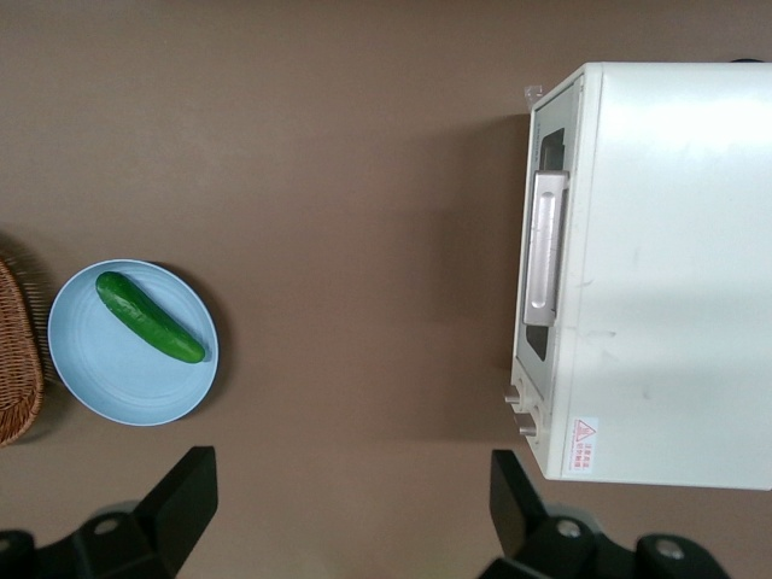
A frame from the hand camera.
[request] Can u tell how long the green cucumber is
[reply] 16.0 cm
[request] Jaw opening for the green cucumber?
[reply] 4.2 cm
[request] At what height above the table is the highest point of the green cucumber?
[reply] 4.2 cm
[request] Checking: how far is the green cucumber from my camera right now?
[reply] 57.5 cm
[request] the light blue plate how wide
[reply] 22.9 cm
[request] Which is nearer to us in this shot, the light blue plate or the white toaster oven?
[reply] the white toaster oven
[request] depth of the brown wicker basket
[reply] 63.1 cm
